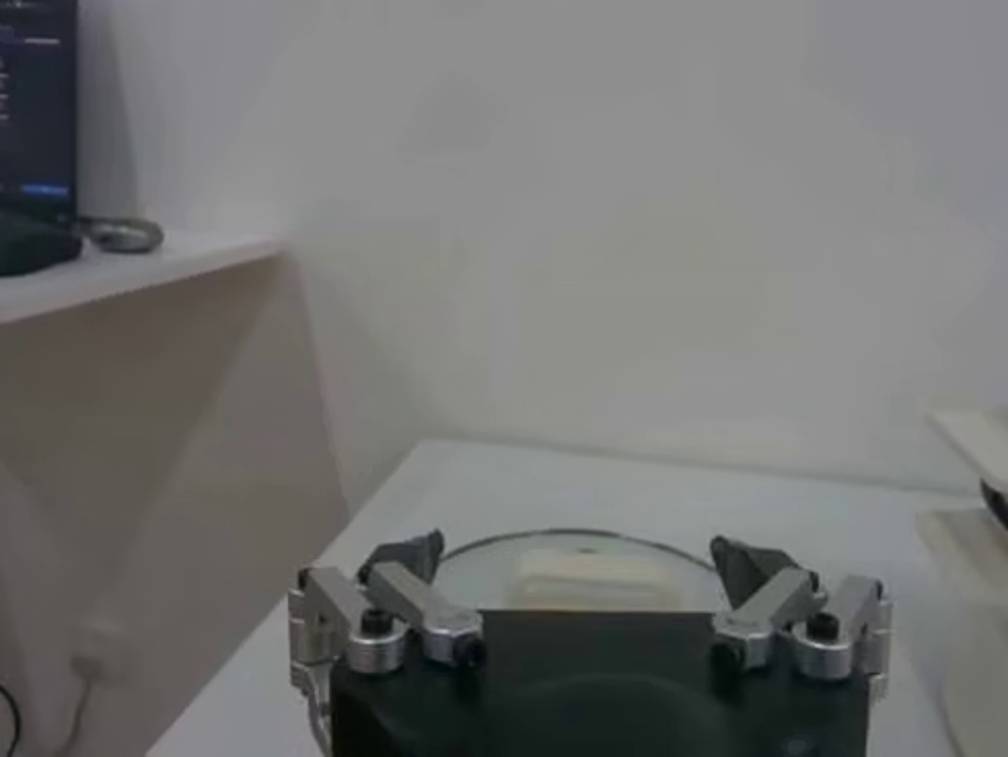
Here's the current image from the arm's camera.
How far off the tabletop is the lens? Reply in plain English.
It's 319 mm up.
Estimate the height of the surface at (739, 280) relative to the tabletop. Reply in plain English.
It's 186 mm up.
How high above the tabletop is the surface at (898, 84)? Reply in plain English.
It's 363 mm up.
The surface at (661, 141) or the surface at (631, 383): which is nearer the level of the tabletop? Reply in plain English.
It's the surface at (631, 383).
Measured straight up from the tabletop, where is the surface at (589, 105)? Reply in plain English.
It's 337 mm up.
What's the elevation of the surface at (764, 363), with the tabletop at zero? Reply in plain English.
It's 108 mm up.
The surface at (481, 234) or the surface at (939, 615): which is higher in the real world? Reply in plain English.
The surface at (481, 234) is higher.
